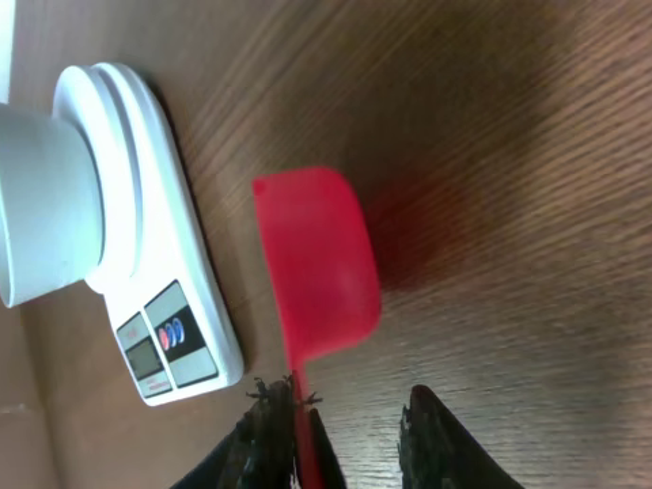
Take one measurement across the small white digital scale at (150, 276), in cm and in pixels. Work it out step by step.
Physical span ≈ 20.2 cm
Opposite edges: (83, 67), (188, 395)
Apparent span = √((188 - 83)² + (395 - 67)²) = 344 px
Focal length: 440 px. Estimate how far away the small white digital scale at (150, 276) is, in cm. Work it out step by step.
Distance = focal length × physical span / apparent span = 440 × 20.2 / 344 = 25.8 cm
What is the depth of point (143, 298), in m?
0.275
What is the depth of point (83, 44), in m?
0.367
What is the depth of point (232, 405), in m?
0.255
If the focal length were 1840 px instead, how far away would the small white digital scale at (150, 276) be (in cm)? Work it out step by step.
Distance = focal length × physical span / apparent span = 1840 × 20.2 / 344 = 108.0 cm
